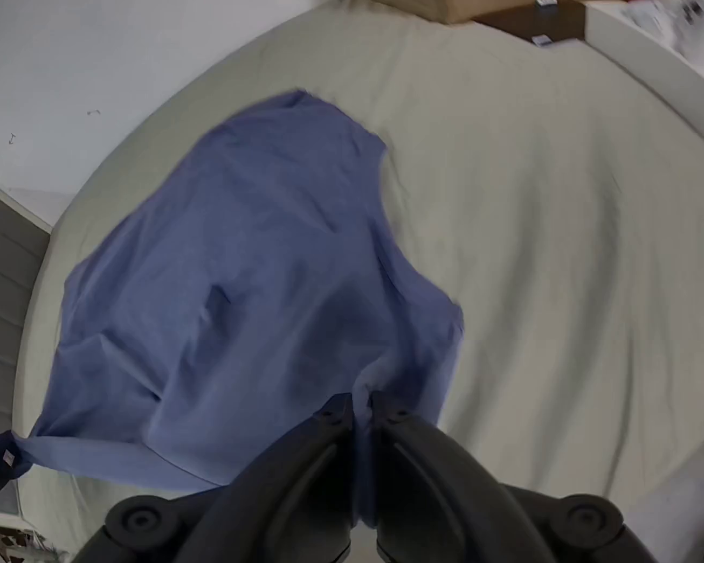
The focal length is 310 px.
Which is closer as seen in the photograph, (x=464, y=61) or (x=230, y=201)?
(x=230, y=201)

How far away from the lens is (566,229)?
0.18 meters

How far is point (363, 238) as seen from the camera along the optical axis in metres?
0.22

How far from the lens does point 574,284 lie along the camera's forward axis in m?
0.17

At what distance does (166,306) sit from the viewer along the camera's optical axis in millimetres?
251

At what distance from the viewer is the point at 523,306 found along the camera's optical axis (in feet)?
0.57

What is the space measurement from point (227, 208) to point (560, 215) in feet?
0.94

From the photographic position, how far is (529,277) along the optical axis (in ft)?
0.59

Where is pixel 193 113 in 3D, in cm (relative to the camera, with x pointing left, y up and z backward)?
(35.6, 37.0, -55.5)

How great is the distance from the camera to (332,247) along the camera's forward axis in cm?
22.7

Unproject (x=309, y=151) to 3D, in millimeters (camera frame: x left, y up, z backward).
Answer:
(41, 125, -276)

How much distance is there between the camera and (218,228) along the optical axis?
10.56 inches

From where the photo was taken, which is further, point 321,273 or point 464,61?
point 464,61

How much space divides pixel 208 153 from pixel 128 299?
0.618 feet

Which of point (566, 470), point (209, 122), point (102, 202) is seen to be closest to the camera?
point (566, 470)

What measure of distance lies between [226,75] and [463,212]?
2.349 feet

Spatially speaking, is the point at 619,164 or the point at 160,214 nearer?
the point at 619,164

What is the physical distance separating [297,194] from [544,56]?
0.36 meters

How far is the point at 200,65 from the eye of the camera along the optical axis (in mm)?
741

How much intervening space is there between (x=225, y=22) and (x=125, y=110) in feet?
1.46

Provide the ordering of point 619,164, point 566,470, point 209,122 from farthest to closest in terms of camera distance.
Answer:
1. point 209,122
2. point 619,164
3. point 566,470

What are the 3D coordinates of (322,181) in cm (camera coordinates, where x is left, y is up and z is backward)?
(2.6, 8.7, -25.6)
